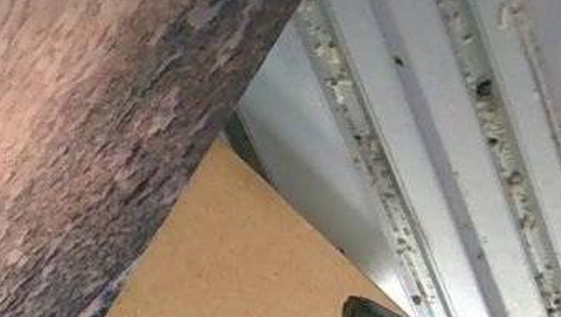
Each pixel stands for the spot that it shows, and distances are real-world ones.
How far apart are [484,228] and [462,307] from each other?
2.5cm

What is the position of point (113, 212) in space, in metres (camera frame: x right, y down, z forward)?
(-0.040, 0.013, 0.165)

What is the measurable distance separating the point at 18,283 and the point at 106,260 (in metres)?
0.02

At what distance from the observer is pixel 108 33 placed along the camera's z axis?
0.15 meters

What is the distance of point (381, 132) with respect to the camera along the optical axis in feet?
0.65

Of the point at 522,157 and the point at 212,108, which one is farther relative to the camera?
the point at 522,157

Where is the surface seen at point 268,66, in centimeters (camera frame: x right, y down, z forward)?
(-0.4, -2.3, 18.4)

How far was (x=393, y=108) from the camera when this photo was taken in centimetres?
19.8

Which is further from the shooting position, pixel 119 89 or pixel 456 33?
pixel 456 33

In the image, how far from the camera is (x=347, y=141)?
0.20m

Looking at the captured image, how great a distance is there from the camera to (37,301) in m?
0.17

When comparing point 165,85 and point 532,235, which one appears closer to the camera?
point 165,85

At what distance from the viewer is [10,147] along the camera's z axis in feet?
0.52

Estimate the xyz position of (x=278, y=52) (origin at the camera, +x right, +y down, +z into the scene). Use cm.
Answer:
(-0.2, -2.6, 18.5)

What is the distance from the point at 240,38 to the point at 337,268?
0.195 ft

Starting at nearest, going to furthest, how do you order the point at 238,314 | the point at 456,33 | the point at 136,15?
the point at 136,15 → the point at 238,314 → the point at 456,33

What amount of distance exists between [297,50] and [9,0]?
0.240ft

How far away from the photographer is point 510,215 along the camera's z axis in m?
0.23

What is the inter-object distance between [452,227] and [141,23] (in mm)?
111

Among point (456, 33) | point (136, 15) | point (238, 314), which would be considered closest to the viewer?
point (136, 15)

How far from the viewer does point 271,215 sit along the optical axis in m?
0.17

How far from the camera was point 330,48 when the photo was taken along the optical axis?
194mm

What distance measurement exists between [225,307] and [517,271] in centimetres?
10.5
